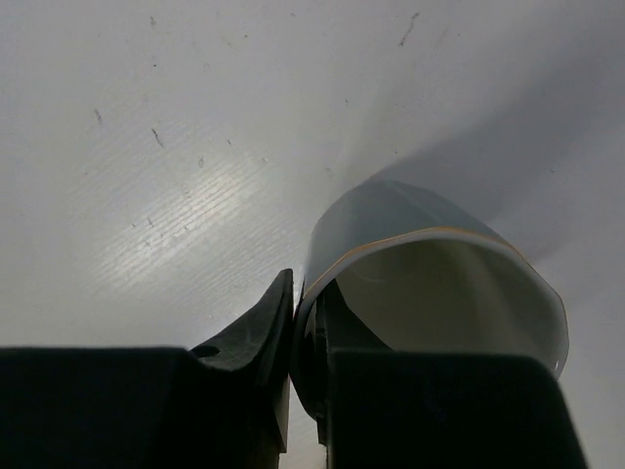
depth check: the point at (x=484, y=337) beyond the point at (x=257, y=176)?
Nope.
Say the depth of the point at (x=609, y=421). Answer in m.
About 0.240 m from the camera.
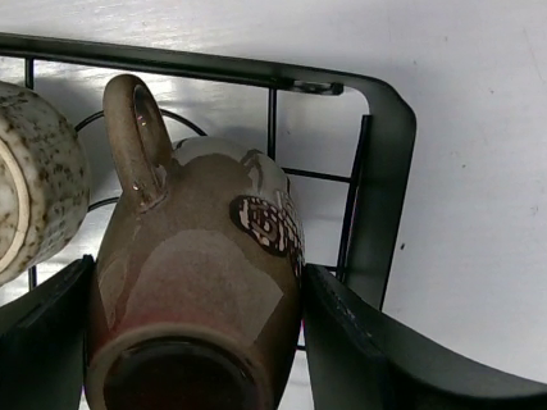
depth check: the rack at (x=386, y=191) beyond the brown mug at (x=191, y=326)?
Yep.
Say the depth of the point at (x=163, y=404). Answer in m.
About 0.111 m from the camera.
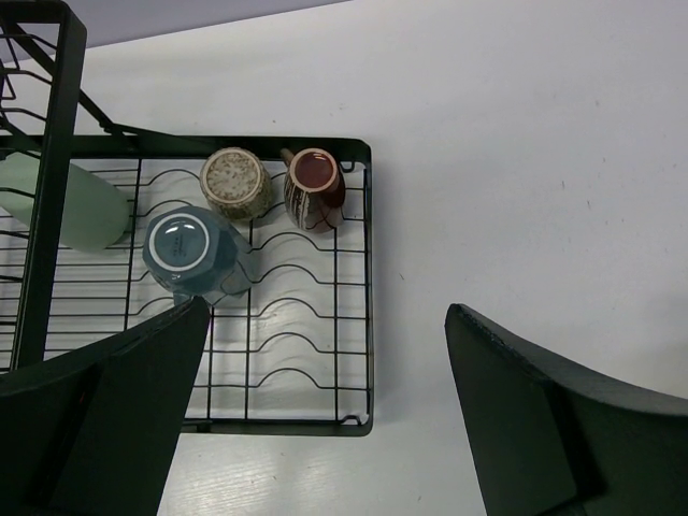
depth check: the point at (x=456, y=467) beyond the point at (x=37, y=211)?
Yep.
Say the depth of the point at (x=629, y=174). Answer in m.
About 0.499 m from the camera.
